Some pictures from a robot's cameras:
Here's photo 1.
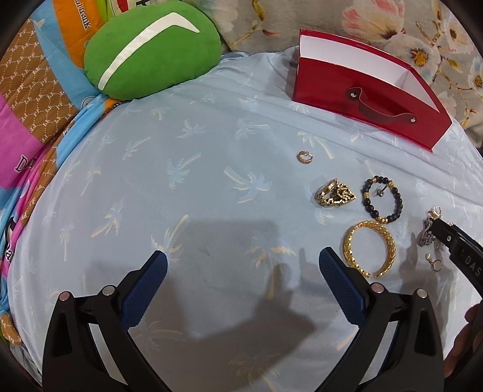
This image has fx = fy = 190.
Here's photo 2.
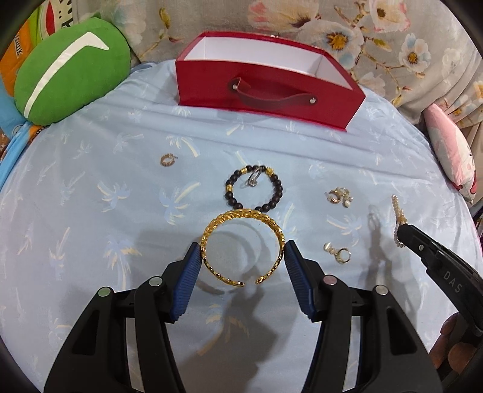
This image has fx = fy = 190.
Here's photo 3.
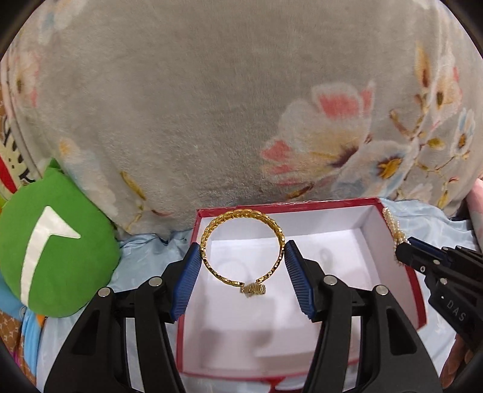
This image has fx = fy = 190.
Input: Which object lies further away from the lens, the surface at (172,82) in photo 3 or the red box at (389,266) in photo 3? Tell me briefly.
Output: The red box at (389,266) in photo 3 is deeper.
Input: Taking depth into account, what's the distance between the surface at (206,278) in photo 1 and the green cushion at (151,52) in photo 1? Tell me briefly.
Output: 44.3 cm or so.
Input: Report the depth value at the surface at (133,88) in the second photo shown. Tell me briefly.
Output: I'd estimate 31.4 cm.
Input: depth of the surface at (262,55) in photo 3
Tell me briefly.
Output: 16.1 cm from the camera.
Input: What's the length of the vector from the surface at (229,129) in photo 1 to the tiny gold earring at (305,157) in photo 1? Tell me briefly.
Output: Around 10.6 cm.
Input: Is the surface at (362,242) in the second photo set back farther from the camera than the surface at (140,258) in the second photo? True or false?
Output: True.
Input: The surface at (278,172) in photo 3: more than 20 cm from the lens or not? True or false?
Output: True.
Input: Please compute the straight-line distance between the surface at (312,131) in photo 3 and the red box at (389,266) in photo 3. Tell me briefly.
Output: My estimate is 26.1 cm.
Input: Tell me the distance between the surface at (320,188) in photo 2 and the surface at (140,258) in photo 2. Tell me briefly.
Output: I get 20.4 cm.
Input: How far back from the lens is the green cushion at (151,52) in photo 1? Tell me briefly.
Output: Approximately 28.0 cm.
